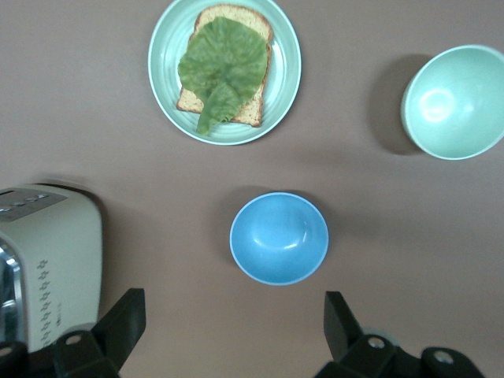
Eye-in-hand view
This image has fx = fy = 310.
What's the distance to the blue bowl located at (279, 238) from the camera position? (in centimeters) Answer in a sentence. The estimated depth of the blue bowl located at (279, 238) from the camera is 46.9 cm.
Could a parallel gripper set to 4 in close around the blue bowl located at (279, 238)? No.
